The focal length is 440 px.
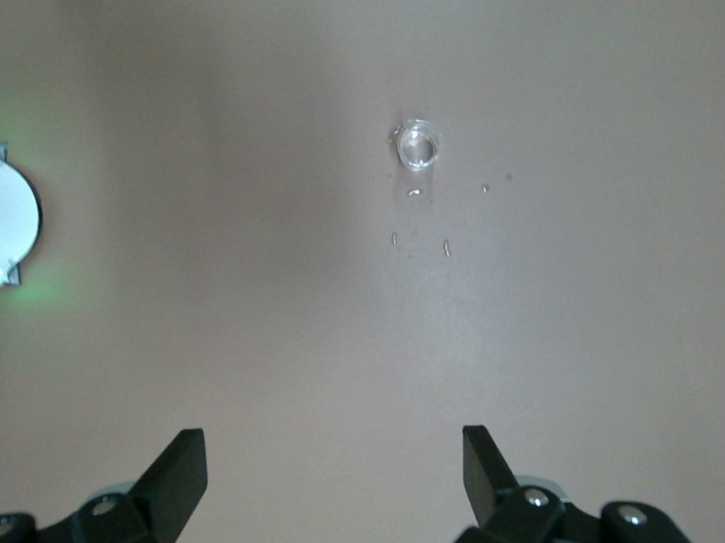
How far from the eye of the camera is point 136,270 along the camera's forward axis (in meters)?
0.576

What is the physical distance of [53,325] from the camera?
587 mm

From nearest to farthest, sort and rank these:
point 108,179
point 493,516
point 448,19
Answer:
point 493,516 → point 448,19 → point 108,179

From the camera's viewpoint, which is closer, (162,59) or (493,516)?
(493,516)

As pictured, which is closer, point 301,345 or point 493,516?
point 493,516

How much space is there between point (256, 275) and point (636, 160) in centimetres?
49.1

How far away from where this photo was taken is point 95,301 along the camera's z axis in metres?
0.582

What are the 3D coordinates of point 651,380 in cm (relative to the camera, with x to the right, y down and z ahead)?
(36.1, 13.5, 54.5)

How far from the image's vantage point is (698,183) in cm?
52.5

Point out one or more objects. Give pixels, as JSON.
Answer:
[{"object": "small clear glass cup", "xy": [419, 148]}]

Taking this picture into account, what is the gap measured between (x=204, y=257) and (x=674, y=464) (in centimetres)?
65.7

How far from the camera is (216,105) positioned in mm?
554

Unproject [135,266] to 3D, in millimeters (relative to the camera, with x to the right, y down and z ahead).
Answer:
(-303, -9, 576)

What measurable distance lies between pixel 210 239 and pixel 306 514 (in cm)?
38.8

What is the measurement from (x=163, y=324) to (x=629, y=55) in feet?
2.202

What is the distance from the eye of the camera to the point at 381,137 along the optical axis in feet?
1.788

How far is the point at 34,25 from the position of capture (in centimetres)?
56.0

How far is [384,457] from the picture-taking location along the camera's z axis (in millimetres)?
573
